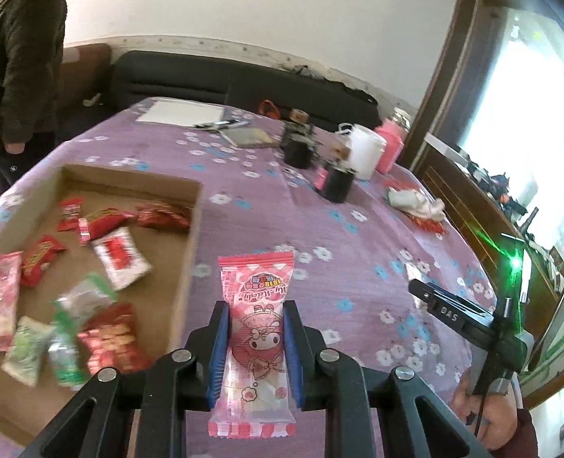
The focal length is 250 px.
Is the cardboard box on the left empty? No, it holds packets.
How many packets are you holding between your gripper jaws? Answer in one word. One
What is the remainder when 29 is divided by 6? The remainder when 29 is divided by 6 is 5.
What is the distance between the spot at pixel (172, 78) and the box at pixel (190, 253), measured point to point (millimetres)? 1475
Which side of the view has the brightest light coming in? The right side.
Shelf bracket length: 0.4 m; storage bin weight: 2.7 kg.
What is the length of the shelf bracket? The shelf bracket is 0.4 m long.
